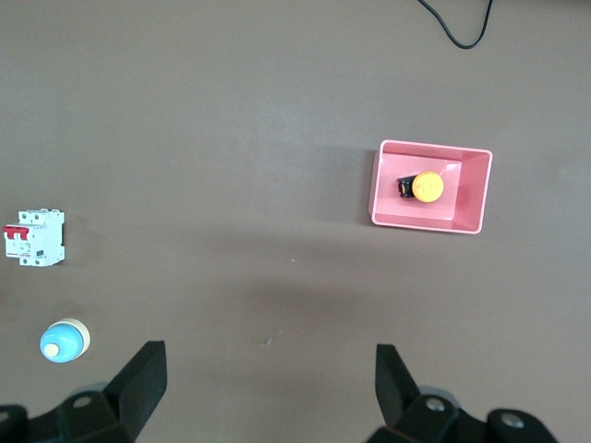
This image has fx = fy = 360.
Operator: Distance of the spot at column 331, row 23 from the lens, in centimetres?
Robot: Roughly 50.4 centimetres from the viewpoint.
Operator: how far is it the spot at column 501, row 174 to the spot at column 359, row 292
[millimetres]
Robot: About 273 millimetres, straight-line.
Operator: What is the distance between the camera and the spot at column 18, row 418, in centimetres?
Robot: Depth: 10.0 centimetres.
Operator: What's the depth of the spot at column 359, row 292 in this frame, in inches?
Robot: It's roughly 21.6 inches from the lens.
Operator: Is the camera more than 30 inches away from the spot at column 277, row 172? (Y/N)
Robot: N
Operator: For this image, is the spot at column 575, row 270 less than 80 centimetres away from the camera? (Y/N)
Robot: Y
